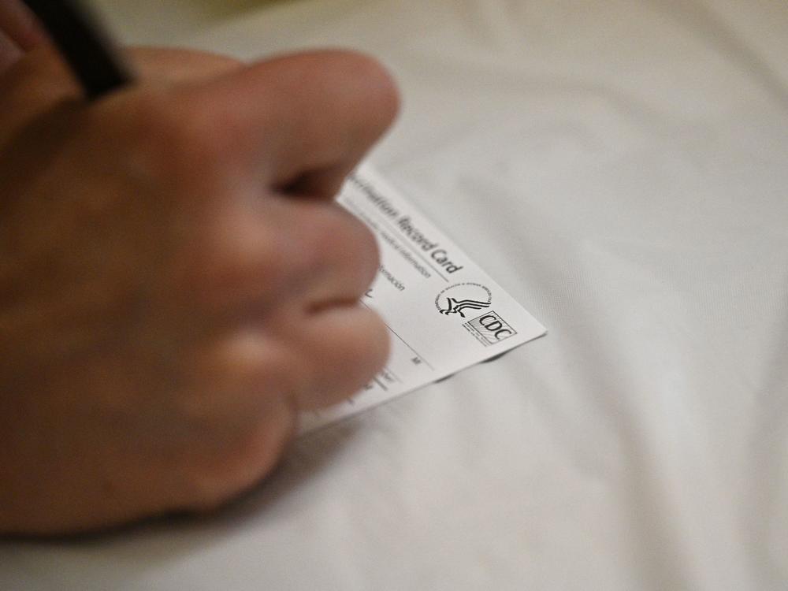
Query: Would the spot at pixel (302,459) be farther from the viewpoint than the spot at pixel (179,348)? Return JSON.
Result: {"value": true}
Query: Depth to the white paper card located at (423,301), please. I need it in centimeters. Return JSON.
Result: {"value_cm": 30.7}
Query: Would you say the spot at pixel (636,401) sits under 20 centimeters away from the camera? Return JSON.
Result: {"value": false}
